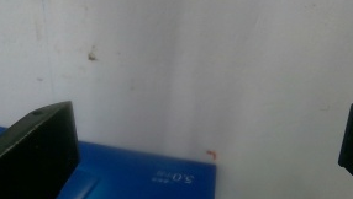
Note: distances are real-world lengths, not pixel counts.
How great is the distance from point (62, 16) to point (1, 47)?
0.227 ft

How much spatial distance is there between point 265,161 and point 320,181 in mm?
52

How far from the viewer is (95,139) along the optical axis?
0.260 metres

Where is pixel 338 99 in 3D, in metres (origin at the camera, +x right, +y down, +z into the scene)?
(0.128, 0.001, 0.208)

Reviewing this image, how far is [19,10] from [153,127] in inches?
5.91

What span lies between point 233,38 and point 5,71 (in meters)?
0.208

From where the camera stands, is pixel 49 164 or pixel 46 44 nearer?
pixel 49 164

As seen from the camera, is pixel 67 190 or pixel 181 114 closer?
pixel 67 190

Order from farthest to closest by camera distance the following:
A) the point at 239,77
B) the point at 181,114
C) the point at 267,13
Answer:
the point at 181,114
the point at 239,77
the point at 267,13

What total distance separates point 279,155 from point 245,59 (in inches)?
3.65

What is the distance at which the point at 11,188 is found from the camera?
0.063 meters

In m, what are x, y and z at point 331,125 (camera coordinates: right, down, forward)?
(0.128, 0.022, 0.217)

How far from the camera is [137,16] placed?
0.210m

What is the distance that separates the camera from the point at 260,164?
24.1 cm

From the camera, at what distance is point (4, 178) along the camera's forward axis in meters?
0.061

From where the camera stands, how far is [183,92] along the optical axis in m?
0.227

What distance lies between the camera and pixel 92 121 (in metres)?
0.253

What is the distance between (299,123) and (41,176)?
0.664ft

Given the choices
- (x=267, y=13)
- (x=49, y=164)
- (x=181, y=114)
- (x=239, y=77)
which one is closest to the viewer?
(x=49, y=164)

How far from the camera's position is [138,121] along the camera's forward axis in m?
0.245

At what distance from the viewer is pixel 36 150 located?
7.2 cm

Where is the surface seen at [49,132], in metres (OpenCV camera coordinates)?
(-0.037, 0.010, 0.078)

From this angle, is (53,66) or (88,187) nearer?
(88,187)
